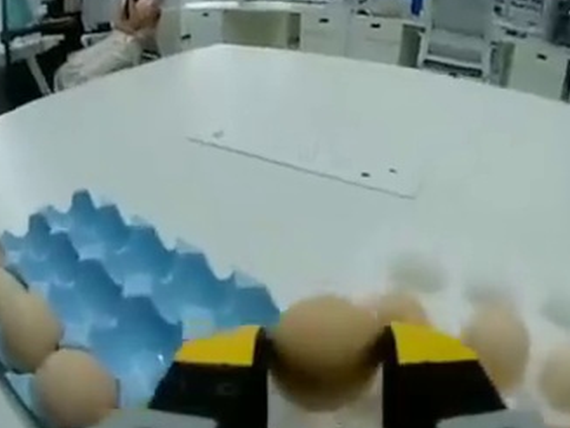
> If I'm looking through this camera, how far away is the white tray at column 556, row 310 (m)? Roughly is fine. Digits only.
0.18
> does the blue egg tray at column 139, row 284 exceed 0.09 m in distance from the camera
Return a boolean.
True
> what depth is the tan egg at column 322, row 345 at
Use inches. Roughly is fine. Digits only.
4
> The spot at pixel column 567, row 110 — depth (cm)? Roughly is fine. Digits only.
63
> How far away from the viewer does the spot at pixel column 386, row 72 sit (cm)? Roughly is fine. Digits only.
79
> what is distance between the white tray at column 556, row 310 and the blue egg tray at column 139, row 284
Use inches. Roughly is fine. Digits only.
10
